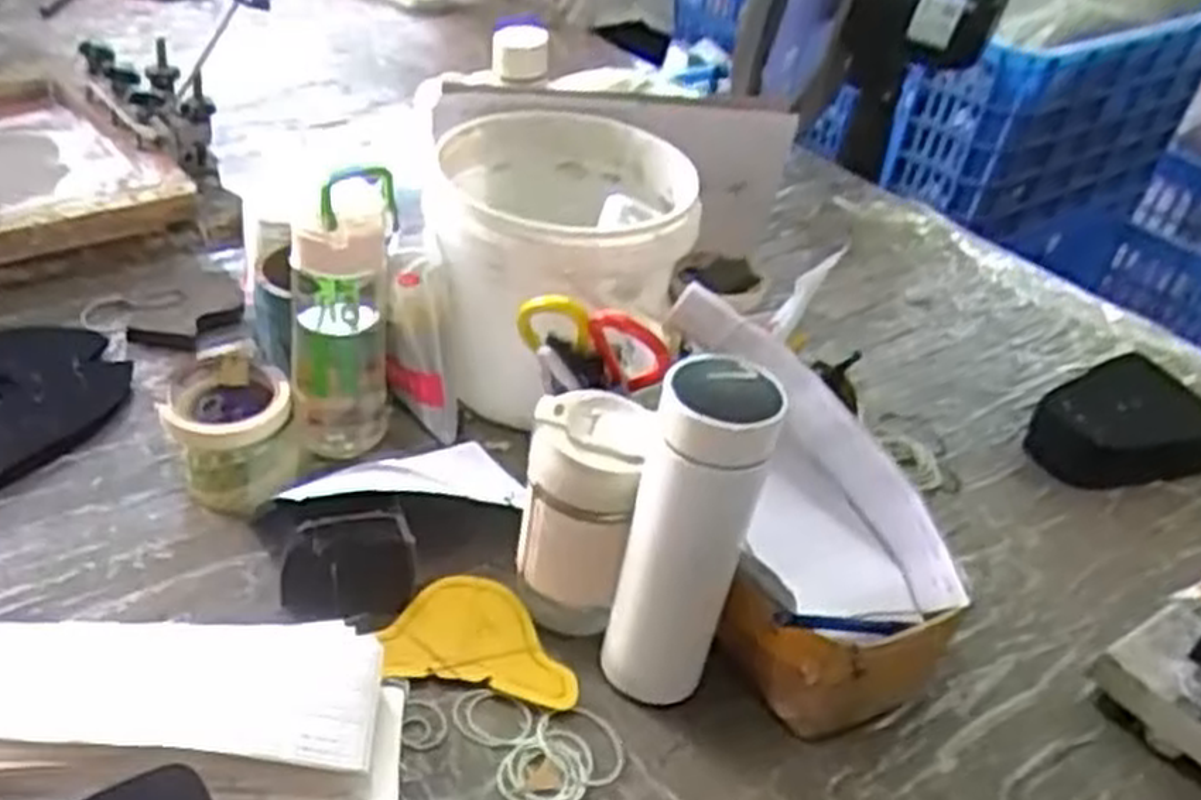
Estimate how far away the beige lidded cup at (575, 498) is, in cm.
70.0
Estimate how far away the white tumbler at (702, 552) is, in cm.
63.1
